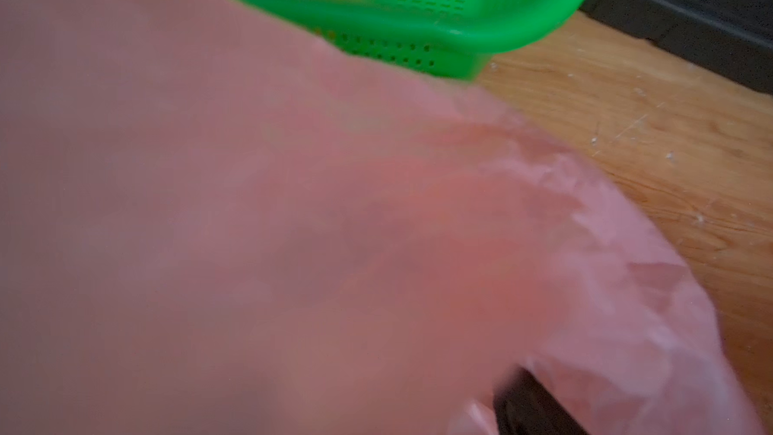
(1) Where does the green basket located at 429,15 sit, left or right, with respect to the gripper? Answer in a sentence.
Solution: To reach the green basket located at 429,15, the hand has to go right.
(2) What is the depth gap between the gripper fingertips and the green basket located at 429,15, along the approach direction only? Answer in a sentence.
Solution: To be level with the green basket located at 429,15, the gripper must still advance 7.8 centimeters.
